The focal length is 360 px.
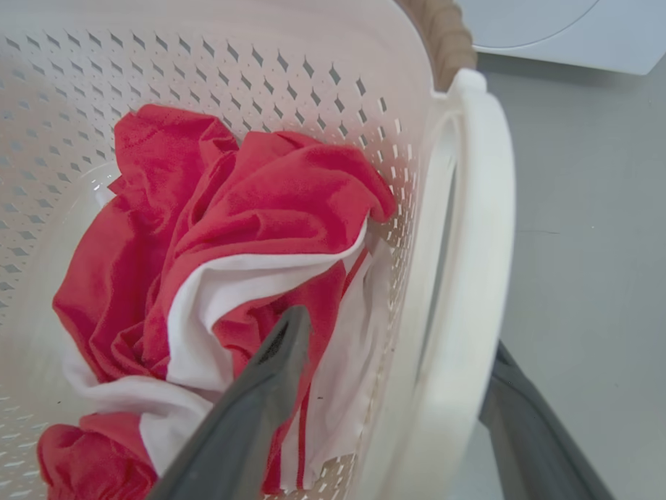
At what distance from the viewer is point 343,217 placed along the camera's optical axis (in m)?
0.140

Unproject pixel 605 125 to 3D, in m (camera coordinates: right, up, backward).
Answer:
(0.185, 0.085, -0.221)

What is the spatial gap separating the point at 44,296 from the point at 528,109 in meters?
0.348

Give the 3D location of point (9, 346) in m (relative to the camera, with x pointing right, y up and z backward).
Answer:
(-0.201, -0.060, -0.238)

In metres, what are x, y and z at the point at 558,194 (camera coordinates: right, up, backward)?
(0.152, 0.038, -0.225)

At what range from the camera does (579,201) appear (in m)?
0.223

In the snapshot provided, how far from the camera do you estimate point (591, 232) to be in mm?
220

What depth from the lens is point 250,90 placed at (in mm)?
174

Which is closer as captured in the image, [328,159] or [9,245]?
[328,159]

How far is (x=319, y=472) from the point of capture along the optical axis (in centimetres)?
16.4

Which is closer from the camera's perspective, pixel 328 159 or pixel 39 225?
pixel 328 159

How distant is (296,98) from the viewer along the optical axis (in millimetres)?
168

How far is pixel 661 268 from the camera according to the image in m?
0.207

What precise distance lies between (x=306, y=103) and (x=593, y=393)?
0.230 metres

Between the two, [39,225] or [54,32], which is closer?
[54,32]

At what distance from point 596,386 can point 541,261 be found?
0.270ft

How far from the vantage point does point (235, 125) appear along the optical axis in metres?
0.195

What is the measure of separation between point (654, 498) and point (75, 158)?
0.405 metres

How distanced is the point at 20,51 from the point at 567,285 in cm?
33.3

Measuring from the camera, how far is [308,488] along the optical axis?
16.1 centimetres

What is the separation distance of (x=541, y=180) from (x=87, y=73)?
10.80 inches
